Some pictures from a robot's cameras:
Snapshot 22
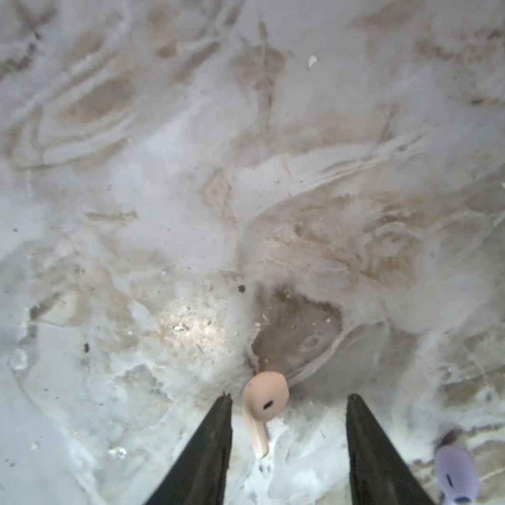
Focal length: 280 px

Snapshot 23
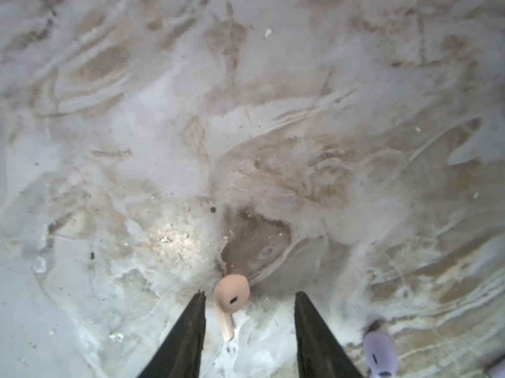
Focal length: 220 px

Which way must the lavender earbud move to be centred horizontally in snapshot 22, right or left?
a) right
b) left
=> b
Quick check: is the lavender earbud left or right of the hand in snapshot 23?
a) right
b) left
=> a
